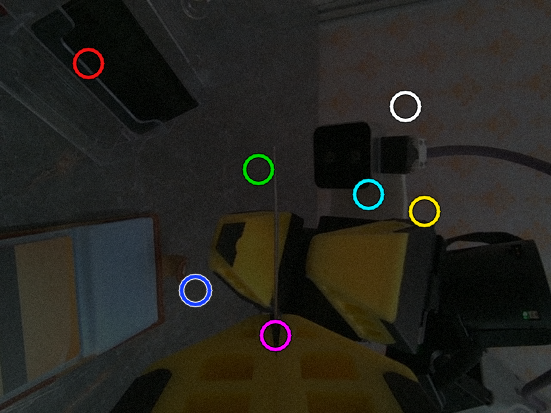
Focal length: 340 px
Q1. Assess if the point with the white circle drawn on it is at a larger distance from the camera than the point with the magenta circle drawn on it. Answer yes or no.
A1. Yes

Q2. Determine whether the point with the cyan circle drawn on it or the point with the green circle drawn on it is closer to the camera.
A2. point with the cyan circle drawn on it

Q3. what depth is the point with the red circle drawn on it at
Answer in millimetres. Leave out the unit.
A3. 206

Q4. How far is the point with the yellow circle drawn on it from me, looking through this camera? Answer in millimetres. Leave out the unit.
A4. 690

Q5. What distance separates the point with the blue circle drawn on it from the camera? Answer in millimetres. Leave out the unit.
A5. 368

